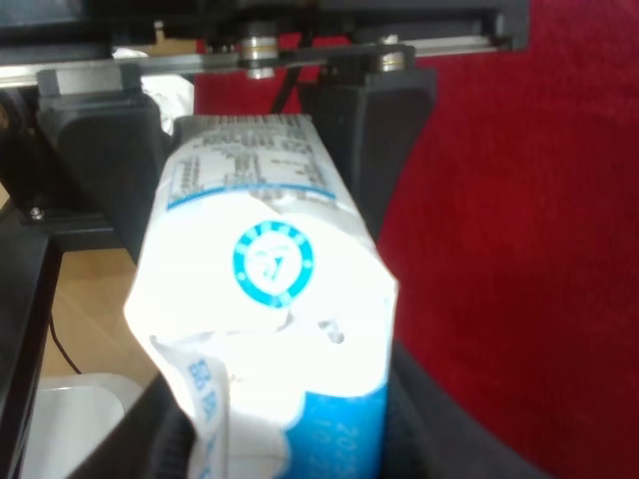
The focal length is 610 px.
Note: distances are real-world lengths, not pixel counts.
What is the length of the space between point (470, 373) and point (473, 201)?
0.129 metres

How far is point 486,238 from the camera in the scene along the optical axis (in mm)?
452

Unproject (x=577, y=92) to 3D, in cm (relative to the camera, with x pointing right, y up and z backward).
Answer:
(18.4, 11.7, -45.3)

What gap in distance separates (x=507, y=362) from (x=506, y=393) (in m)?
0.022

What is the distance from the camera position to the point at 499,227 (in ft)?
1.488

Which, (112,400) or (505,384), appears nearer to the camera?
(505,384)

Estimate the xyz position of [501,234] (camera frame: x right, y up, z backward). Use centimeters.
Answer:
(12.9, 1.3, -45.2)

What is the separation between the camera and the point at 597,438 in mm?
394

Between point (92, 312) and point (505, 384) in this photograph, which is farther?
point (92, 312)

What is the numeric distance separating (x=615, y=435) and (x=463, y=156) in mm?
218

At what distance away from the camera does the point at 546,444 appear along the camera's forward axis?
39.3cm

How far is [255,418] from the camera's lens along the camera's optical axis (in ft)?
0.314

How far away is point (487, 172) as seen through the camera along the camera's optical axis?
0.462 metres

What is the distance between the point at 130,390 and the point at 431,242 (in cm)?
28.2

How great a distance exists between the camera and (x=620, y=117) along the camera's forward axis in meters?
0.445

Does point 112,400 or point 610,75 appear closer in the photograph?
point 610,75

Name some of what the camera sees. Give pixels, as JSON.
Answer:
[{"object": "carton", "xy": [271, 270]}]

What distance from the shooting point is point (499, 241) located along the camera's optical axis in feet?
1.478
